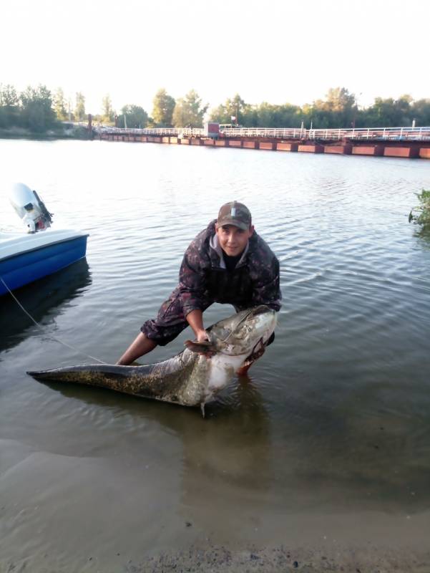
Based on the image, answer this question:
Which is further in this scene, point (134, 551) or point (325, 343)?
point (325, 343)

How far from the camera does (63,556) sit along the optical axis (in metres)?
2.91

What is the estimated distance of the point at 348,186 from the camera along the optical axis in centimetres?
2275

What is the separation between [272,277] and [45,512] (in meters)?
2.75

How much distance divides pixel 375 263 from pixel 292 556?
7631mm

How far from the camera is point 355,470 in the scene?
3748mm

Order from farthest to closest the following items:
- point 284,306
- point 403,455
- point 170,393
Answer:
1. point 284,306
2. point 170,393
3. point 403,455

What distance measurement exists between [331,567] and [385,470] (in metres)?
1.18

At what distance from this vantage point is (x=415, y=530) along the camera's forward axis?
310 centimetres

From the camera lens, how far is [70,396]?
15.9ft

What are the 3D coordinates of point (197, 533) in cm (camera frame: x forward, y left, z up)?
(308, 12, -173)

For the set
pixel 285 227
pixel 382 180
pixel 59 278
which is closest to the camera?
pixel 59 278

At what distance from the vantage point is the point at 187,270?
446 centimetres

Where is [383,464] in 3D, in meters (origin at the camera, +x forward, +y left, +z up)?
(3.81, -1.45, -1.54)

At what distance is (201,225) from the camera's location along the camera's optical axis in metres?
13.0

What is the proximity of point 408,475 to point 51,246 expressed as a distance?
7.13 metres

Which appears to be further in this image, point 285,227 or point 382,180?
point 382,180

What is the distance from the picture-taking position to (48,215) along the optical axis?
9.06m

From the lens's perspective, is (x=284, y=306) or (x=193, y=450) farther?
(x=284, y=306)

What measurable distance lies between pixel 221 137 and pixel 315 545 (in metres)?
80.0

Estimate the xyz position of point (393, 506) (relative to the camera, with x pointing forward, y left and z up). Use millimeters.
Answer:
(3348, -1355, -1668)

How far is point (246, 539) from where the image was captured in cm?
304

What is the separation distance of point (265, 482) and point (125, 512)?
113cm
